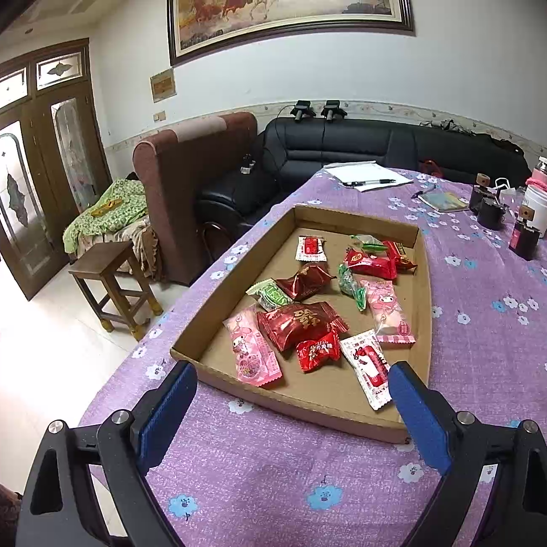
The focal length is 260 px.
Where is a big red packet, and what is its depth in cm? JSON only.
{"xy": [300, 324], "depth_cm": 23.4}
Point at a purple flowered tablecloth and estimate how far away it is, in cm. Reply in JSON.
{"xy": [506, 294], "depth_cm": 27.5}
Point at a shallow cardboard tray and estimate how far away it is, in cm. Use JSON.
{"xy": [422, 303], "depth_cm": 24.7}
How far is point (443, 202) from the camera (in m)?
0.50
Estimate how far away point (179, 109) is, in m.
1.73
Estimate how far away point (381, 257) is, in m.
0.34
